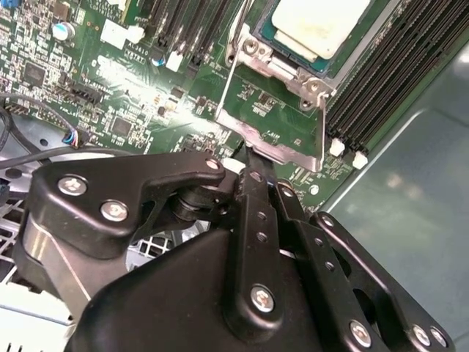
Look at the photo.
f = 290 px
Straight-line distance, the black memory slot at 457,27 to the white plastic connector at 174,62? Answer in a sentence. I'd say 17cm.
